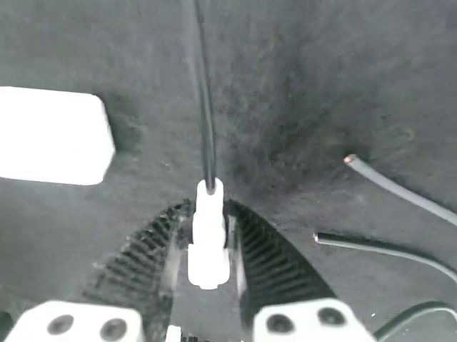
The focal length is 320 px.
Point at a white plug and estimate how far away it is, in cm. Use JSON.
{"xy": [208, 263], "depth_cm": 12.9}
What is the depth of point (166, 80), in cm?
11.7
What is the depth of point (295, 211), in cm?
16.2
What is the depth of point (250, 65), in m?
0.11
